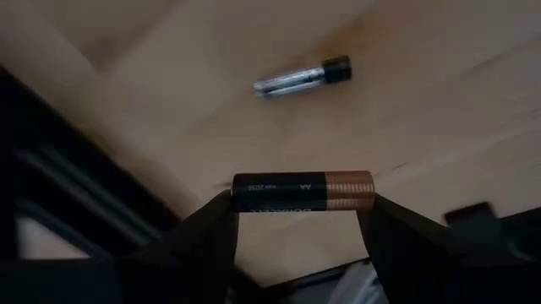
Length of the black-and-copper battery in inches? 1.9
Looking at the black-and-copper battery, how wide is it in inches? 0.5
How much distance separates the camera from the black-and-copper battery in inches? 3.6
